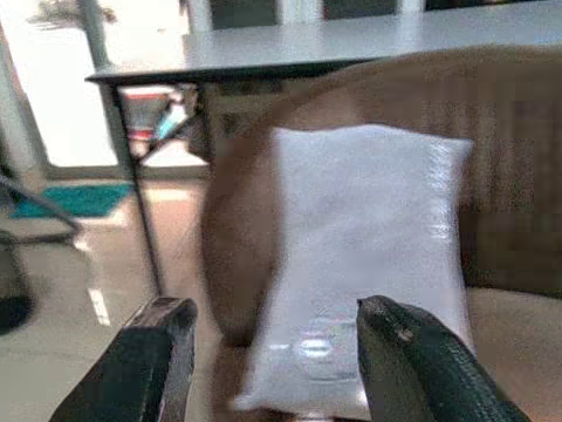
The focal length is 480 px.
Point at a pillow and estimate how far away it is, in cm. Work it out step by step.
Pixel: (368, 190)
Edges: (346, 416), (388, 128)
Size in the image = √((388 − 346)² + (416 − 128)²) = 291 px
True size ≈ 37.7 cm
Distance = focal length × true size ÷ size in the image = 480 × 37.7 ÷ 291 = 62.2 cm
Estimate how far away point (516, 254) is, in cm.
76.9
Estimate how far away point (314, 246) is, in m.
0.585
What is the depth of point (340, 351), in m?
0.520
